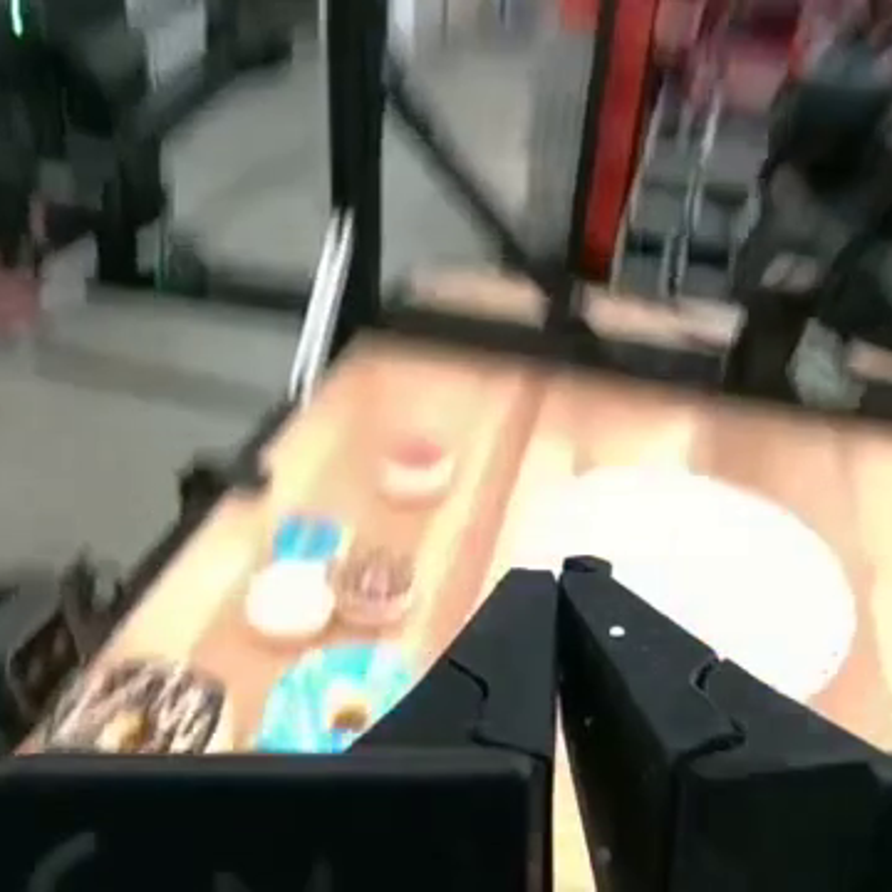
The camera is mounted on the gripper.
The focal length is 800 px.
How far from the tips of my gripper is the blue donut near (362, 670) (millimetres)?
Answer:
Distance is 298 millimetres.
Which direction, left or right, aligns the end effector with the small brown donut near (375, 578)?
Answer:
For the small brown donut near (375, 578), it's left.
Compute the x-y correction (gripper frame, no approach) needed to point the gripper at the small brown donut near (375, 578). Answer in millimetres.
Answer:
It's 68 millimetres to the left and 171 millimetres down.
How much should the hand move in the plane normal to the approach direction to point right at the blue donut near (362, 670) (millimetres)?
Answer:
To line the gripper up with the blue donut near (362, 670) in its own frame, it should move 65 millimetres to the left and 179 millimetres down.
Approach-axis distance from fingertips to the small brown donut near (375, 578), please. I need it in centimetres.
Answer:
30.4 centimetres.
